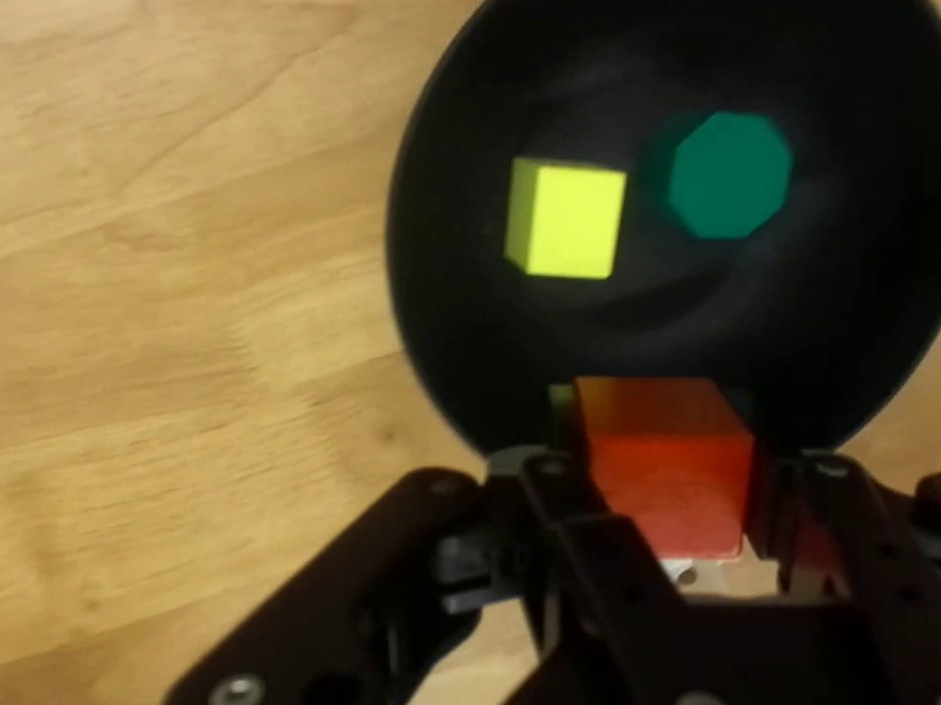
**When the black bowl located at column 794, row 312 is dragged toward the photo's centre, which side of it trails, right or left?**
right

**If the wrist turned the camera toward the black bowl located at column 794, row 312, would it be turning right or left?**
right

